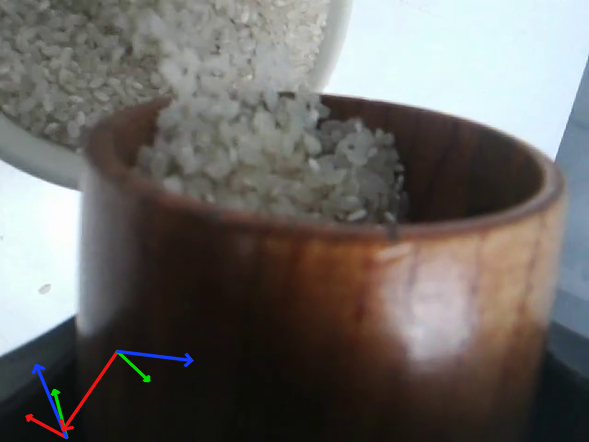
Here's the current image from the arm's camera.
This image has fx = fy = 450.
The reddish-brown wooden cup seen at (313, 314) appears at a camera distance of 5.4 centimetres.
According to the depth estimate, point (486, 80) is 28.8 centimetres from the camera.
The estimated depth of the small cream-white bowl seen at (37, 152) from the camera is 13.2 centimetres.
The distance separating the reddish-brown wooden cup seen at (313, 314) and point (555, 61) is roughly 33.4 centimetres.
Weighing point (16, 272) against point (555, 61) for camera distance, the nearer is point (16, 272).
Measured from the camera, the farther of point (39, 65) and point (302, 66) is point (302, 66).
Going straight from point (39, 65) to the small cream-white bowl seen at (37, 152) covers 2.4 centimetres.
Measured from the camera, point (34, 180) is 18.0 centimetres away.
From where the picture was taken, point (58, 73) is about 12.9 centimetres away.
